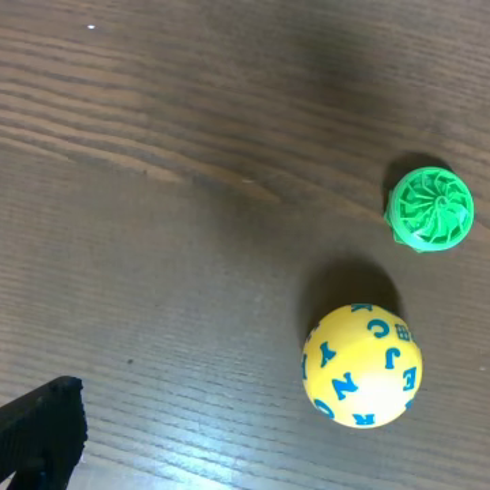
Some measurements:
How far should the green toy at (432, 210) move left/right, up/down and forward/back, in the camera's frame, to reach where the ball at (364, 366) is?
=> Left by 48 millimetres / down by 81 millimetres / back by 46 millimetres
Is a finger opening of 20 millimetres wide enough for the green toy? Yes or no?
=> No
